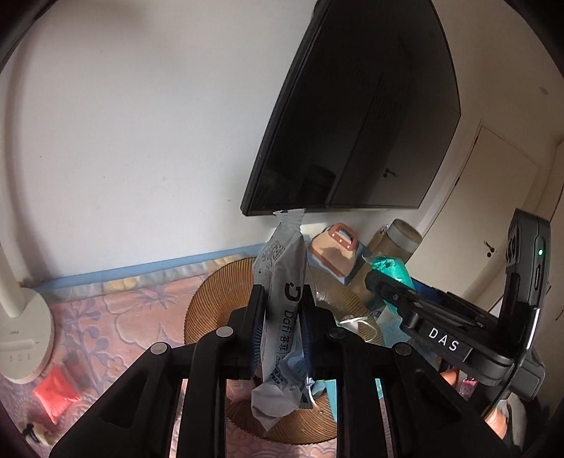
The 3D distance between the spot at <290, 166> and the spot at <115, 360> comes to 31.9cm.
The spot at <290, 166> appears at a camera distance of 24.6cm.
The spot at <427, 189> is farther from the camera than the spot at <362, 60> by 62.5cm.
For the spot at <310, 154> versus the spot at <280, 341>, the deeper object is the spot at <310, 154>.
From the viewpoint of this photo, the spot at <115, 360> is 16.8cm away.
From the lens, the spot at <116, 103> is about 15.5cm away.
